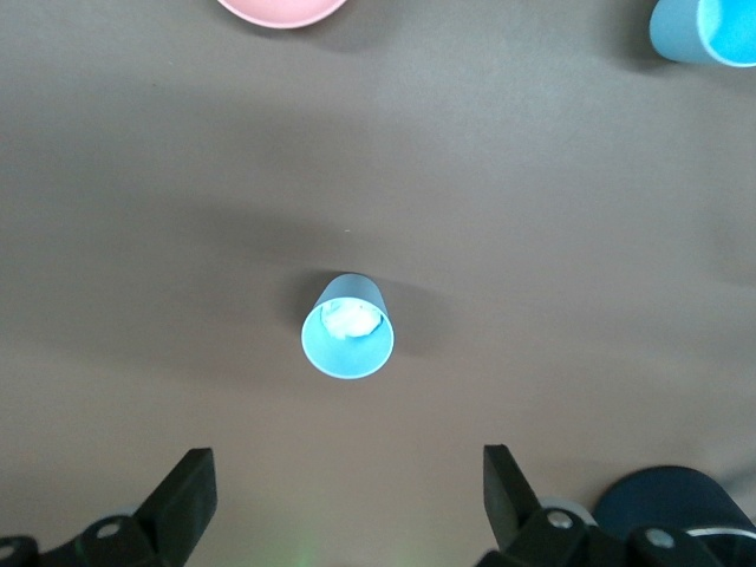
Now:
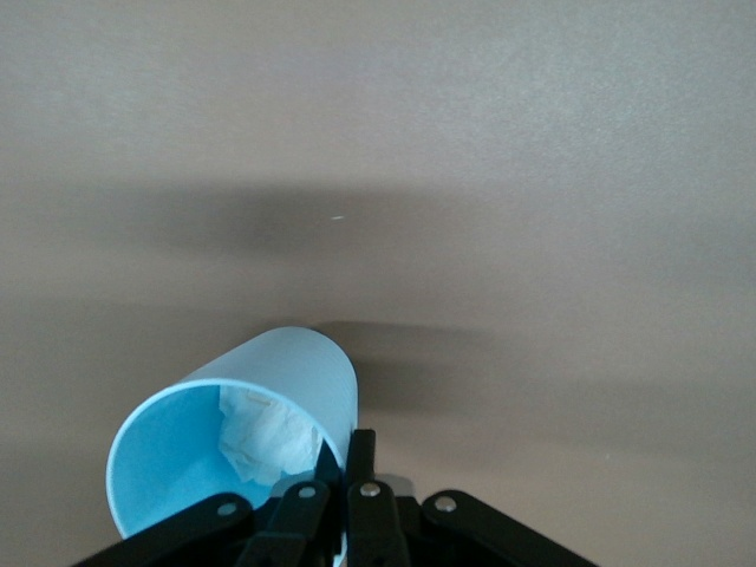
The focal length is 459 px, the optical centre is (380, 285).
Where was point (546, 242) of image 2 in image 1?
[449, 253]
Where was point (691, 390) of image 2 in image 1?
[507, 327]
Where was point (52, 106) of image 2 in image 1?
[213, 154]
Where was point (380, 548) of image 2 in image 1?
on the gripper
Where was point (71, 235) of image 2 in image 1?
[211, 218]
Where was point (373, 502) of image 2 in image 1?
on the gripper
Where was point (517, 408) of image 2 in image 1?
[427, 328]
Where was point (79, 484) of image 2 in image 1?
[188, 349]
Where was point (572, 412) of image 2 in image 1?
[452, 333]
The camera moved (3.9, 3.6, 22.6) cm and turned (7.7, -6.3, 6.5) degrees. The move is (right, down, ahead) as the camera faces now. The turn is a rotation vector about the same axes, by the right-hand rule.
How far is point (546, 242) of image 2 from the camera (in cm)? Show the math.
Match in image 1: (449, 253)
Lens distortion: small
Corrected for the turn = (449, 253) rotated by (-7.7, 6.3, -6.5) degrees = (501, 304)
Parallax in y = 304 - 242 = 62 px
Pixels from centre = 304 - 285 = 19 px
Depth = (focal length · move down - pixels from centre · move ahead) / parallax = (459 · 3.6 - 19 · 22.6) / 62 = (1652.4 - 429.4) / 62 = 1223 / 62 = 19.7 cm
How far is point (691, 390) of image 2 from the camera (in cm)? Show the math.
Match in image 1: (507, 327)
Lens distortion: small
Corrected for the turn = (507, 327) rotated by (-7.7, 6.3, -6.5) degrees = (574, 375)
Parallax in x = 574 - 691 = -117 px
Pixels from centre = 574 - 380 = 194 px
Depth = (focal length · move right - pixels from centre · move ahead) / parallax = (459 · 3.9 - 194 · 22.6) / (-117) = (1790.1 - 4384.4) / (-117) = -2594.3 / (-117) = 22.2 cm
